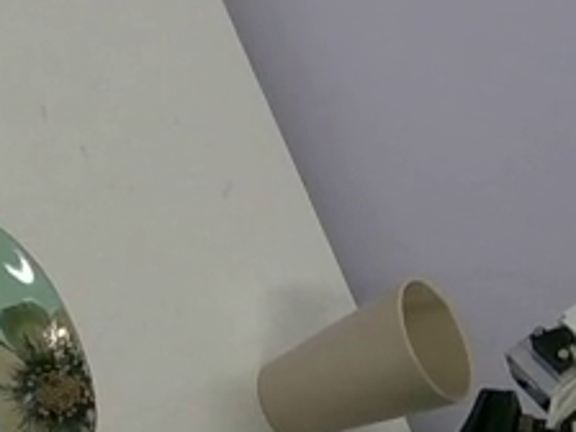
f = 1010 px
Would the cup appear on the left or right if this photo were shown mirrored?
Left.
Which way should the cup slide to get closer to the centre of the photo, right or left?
Left.
